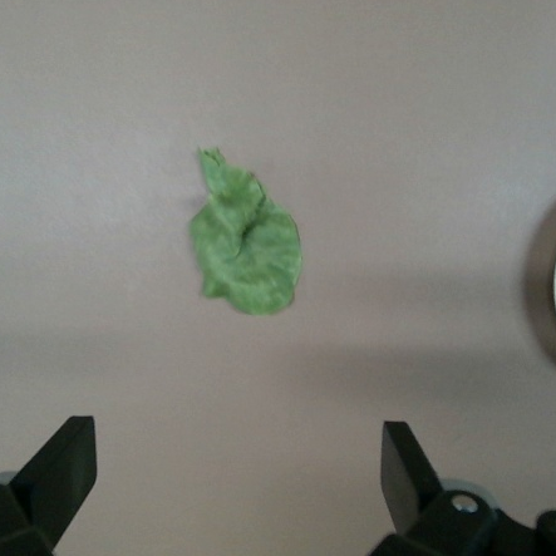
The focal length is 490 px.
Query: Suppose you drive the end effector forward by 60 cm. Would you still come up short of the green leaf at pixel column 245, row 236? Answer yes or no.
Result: no
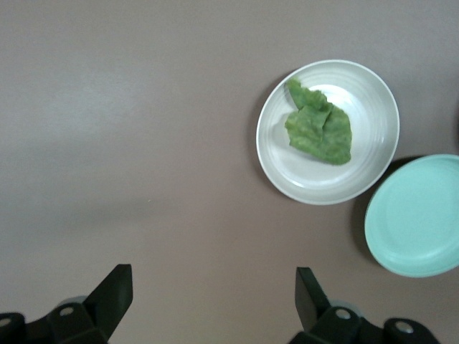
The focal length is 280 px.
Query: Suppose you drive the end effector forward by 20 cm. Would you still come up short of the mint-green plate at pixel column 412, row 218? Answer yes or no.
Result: yes
